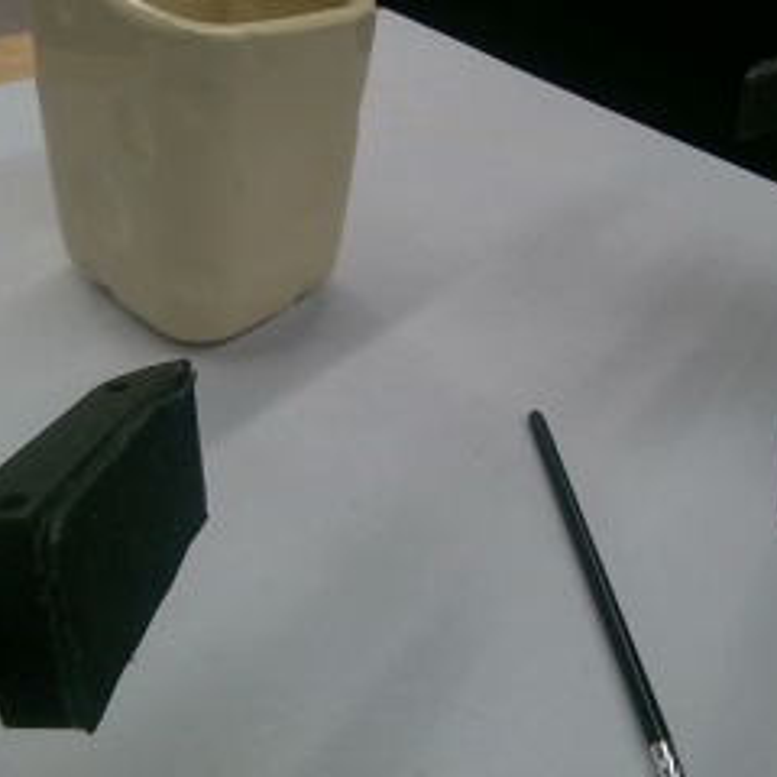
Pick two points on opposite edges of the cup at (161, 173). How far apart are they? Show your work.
True size: about 9.5 cm
Edge pixels: (53, 173), (351, 173)
Size in pixels = 351 - 53 = 298 px
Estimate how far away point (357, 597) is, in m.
0.192
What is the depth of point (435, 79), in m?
0.466
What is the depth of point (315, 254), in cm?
25.7
